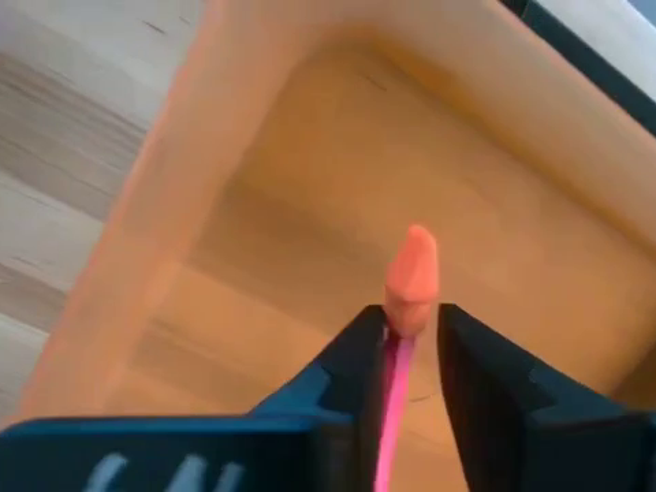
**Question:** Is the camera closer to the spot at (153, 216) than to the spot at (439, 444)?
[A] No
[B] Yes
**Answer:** B

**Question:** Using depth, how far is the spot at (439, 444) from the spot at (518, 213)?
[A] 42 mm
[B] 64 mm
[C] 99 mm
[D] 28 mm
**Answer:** C

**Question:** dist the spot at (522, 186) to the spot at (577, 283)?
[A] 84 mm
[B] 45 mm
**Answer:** B

